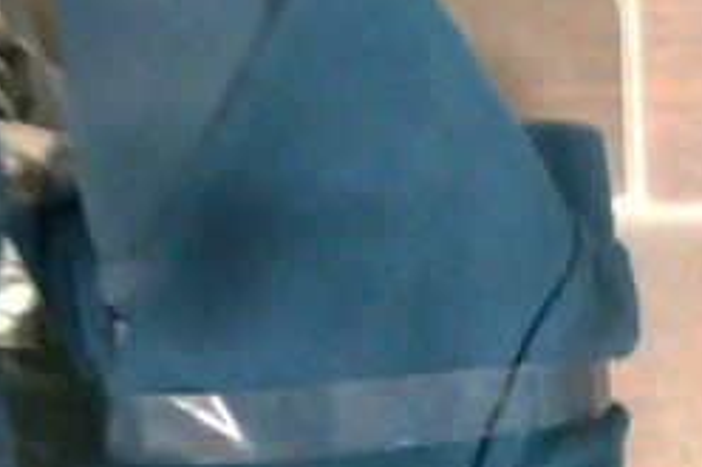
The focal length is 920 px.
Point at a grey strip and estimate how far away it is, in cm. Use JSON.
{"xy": [352, 417], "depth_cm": 16.4}
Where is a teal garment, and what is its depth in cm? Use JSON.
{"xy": [326, 230], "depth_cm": 16.5}
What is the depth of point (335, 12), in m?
0.16
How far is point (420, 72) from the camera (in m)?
0.17
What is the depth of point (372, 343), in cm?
16.5
